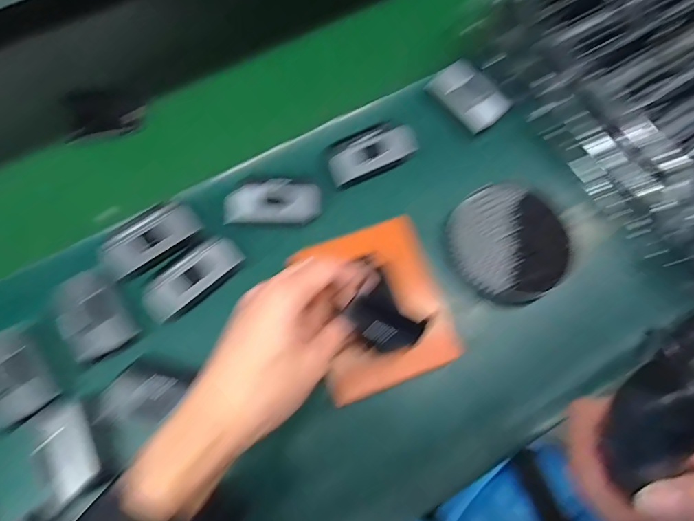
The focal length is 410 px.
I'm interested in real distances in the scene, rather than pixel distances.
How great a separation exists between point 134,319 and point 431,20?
0.514 metres

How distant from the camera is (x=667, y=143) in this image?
0.355 metres

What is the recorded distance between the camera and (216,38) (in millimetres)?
793

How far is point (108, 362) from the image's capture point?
35.7 centimetres

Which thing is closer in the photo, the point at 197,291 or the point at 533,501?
the point at 197,291

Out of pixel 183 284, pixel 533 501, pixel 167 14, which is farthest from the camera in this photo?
pixel 167 14

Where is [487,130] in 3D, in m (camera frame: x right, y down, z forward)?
(0.146, -0.135, 0.428)

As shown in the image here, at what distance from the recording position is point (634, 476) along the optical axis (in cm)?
21.7

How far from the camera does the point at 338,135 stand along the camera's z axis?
426mm

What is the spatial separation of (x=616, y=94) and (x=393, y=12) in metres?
0.349

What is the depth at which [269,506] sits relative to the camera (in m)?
0.342

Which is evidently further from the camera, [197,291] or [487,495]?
[487,495]

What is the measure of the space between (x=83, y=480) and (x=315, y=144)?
1.159ft

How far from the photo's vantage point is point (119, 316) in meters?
0.366

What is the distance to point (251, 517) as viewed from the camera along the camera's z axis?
13.18 inches

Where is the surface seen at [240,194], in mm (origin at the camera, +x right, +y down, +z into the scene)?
(-100, -61, 385)

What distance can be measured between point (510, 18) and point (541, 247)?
0.237 meters

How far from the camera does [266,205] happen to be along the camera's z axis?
1.277ft

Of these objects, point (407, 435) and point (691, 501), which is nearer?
point (691, 501)

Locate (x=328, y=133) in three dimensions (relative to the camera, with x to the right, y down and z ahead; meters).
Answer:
(-0.019, -0.130, 0.423)

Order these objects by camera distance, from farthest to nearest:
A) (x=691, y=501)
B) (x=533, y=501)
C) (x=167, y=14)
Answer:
1. (x=167, y=14)
2. (x=533, y=501)
3. (x=691, y=501)

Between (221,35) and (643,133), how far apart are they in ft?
2.426
